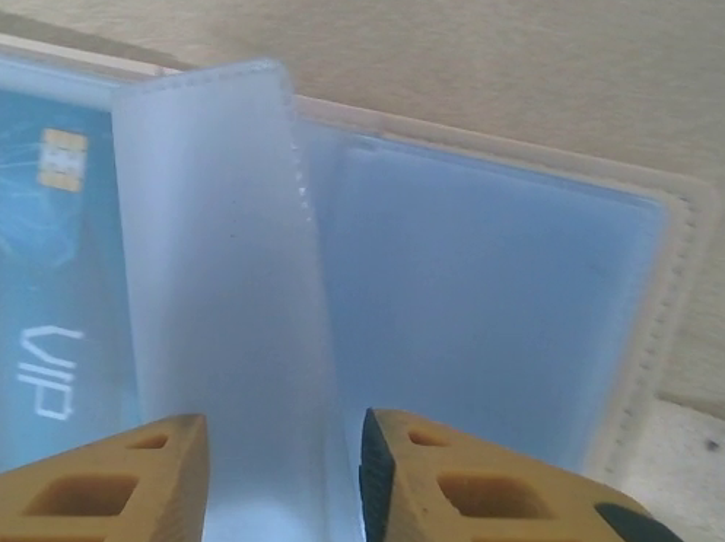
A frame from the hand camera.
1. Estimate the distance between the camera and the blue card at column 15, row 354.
4.8 inches
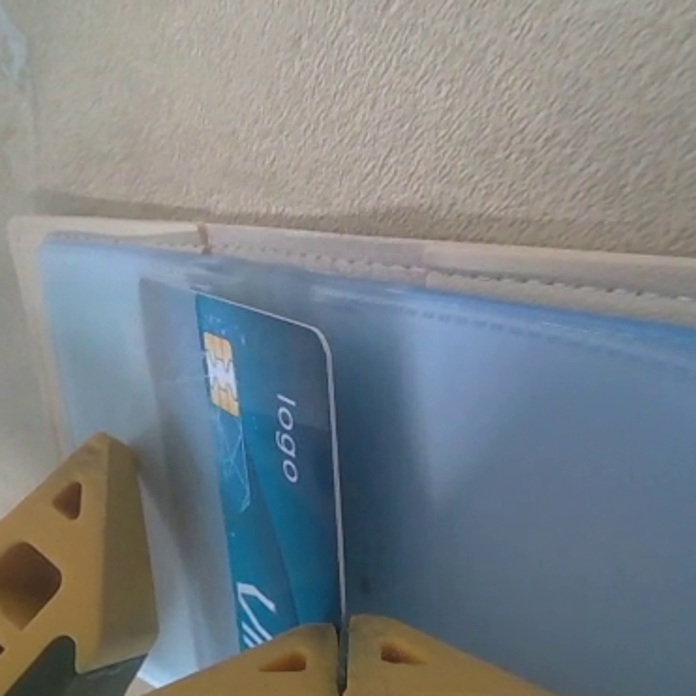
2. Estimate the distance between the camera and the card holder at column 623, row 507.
3.0 inches
